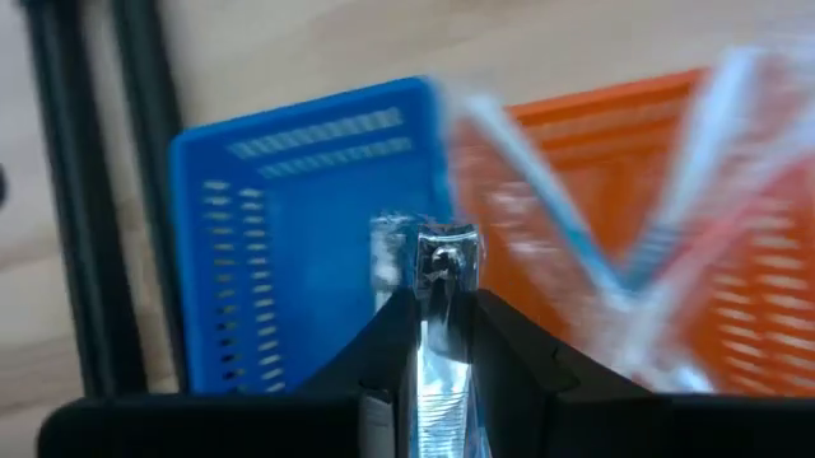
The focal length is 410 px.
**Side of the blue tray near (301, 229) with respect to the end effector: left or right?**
left

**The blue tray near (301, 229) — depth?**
21.6 cm

